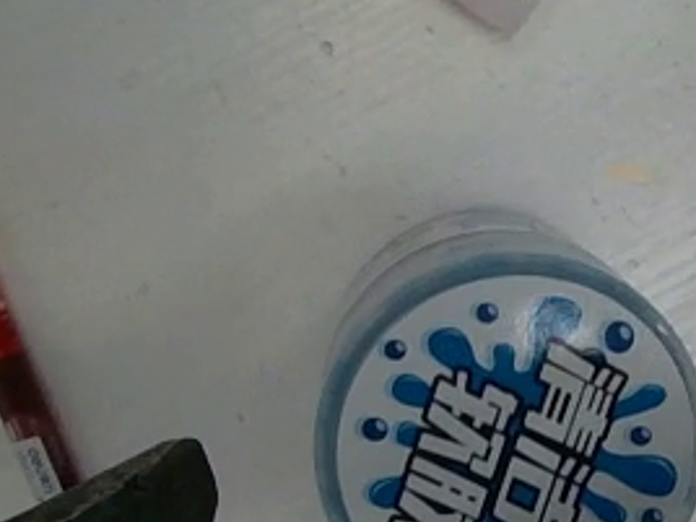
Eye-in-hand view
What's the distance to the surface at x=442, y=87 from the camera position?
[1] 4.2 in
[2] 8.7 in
2
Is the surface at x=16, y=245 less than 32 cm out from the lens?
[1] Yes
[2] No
1
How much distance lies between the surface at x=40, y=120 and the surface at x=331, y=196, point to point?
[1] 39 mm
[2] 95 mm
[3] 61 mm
3
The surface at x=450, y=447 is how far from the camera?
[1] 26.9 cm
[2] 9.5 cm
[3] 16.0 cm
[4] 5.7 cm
3
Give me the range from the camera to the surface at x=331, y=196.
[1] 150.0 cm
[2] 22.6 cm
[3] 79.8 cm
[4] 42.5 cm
2
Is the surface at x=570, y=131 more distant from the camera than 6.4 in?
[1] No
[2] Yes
2
